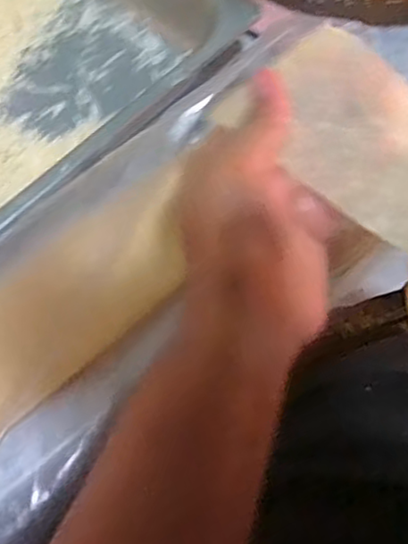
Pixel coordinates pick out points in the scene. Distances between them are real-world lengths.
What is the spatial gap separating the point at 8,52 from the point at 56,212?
0.17 metres

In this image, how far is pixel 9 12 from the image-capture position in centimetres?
47.5

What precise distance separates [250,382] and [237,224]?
0.06m

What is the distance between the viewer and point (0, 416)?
36.7 centimetres

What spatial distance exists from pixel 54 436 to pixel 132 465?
102 mm

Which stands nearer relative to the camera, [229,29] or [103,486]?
[103,486]

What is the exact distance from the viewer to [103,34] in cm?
47.8

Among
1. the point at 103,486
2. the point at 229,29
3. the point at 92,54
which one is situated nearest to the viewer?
the point at 103,486

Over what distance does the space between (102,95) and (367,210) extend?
23.5 centimetres

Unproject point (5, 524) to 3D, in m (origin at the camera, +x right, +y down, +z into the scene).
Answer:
(-0.095, 0.119, 0.354)

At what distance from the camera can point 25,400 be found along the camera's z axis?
371 millimetres

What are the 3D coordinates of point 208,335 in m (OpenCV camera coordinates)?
(0.002, 0.023, 0.263)

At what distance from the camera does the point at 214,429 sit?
0.27 meters

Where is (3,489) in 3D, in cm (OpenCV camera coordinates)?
(-9.9, 10.4, 35.8)

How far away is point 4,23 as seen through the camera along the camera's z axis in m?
0.47

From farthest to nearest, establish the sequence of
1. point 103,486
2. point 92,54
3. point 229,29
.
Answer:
point 92,54 > point 229,29 > point 103,486

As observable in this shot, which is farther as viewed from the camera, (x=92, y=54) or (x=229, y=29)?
(x=92, y=54)

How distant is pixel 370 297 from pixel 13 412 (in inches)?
9.14

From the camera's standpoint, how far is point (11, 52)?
1.544ft

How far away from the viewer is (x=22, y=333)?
0.37m

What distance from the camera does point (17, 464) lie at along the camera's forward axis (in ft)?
1.19

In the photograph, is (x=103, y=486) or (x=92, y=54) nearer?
(x=103, y=486)

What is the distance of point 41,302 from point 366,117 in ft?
0.66
